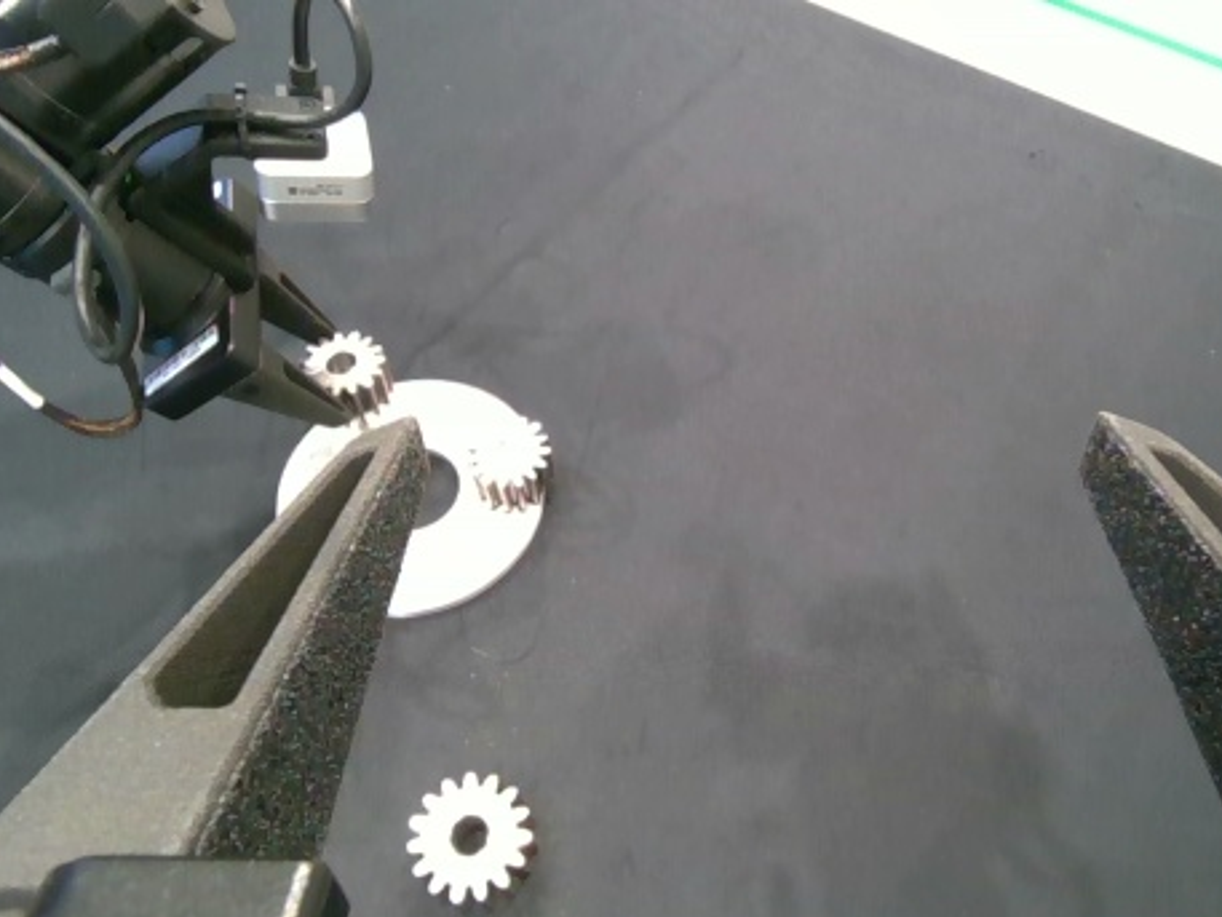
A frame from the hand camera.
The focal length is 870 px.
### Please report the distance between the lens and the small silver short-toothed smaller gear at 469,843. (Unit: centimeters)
36.8 centimeters

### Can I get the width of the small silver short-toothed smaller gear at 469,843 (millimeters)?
49 millimeters

